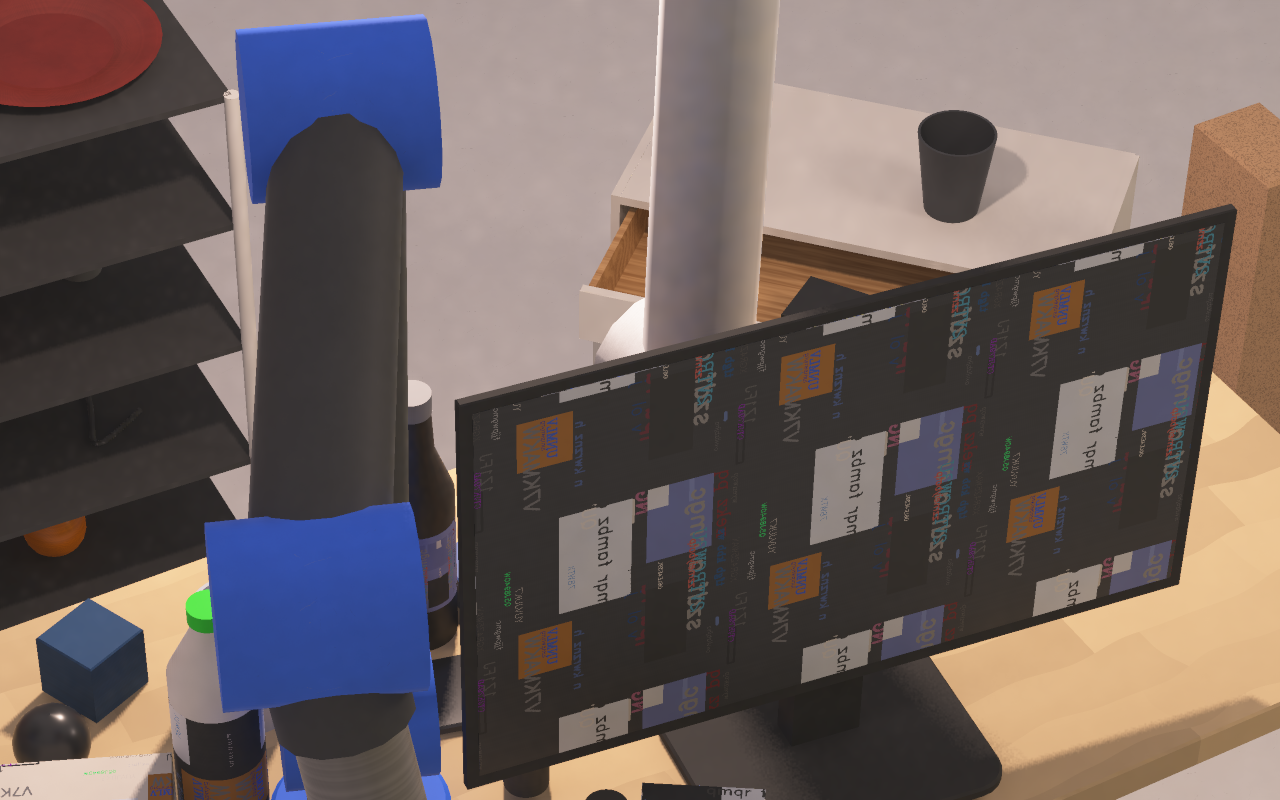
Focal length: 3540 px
Where along the depth axis is the cube @ (92, 660), counting from the camera (metres)? No need to be exact.
=> Estimated at 2.6 m.
Where along the depth axis is the monitor @ (831, 518), counting from the camera (metres)? No need to be exact.
=> Estimated at 2.4 m.
Where along the depth axis is the bottle @ (201, 726), counting from the camera (metres)? No need to be exact.
=> Estimated at 2.4 m.
Where along the depth axis is the ball @ (51, 734), counting from the camera (metres)? No need to be exact.
=> Estimated at 2.5 m.
Where along the depth axis is the spot at pixel (487, 725), counting from the camera (metres)? No need to be exact.
=> Estimated at 2.4 m.
Where along the depth axis is the spot at pixel (1025, 643), counting from the camera (metres)? No need to be exact.
=> Estimated at 2.7 m.
hey which is further back, the spot at pixel (143, 209) or the spot at pixel (953, 429)
=> My answer is the spot at pixel (143, 209).
Range to the spot at pixel (1047, 158) (metres)? No need to be exact.
=> Close to 4.0 m.
